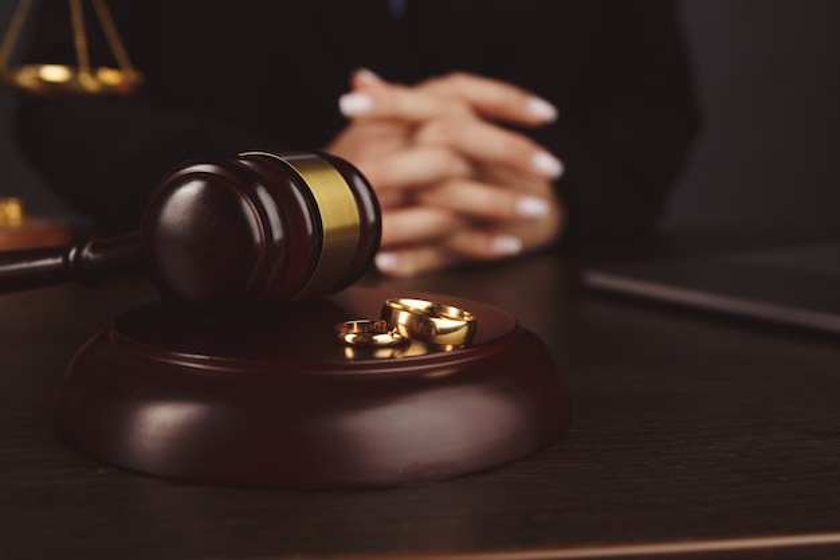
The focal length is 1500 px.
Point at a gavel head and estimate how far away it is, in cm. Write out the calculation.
Pixel: (259, 230)
Edges: (144, 243), (380, 216)
Span in pixels = sqrt((380 - 144)**2 + (243 - 216)**2) = 238 px
Real span ~ 5.6 cm
Depth = focal length * real span / span in pixels = 1500 * 5.6 / 238 = 35.3 cm
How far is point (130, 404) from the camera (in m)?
0.342
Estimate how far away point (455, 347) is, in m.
0.350
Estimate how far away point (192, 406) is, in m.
0.333
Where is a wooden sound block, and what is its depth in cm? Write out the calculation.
Pixel: (307, 396)
Edges: (62, 396), (565, 400)
Span in pixels = sqrt((565 - 62)**2 + (400 - 396)**2) = 503 px
Real span ~ 11.3 cm
Depth = focal length * real span / span in pixels = 1500 * 11.3 / 503 = 33.7 cm
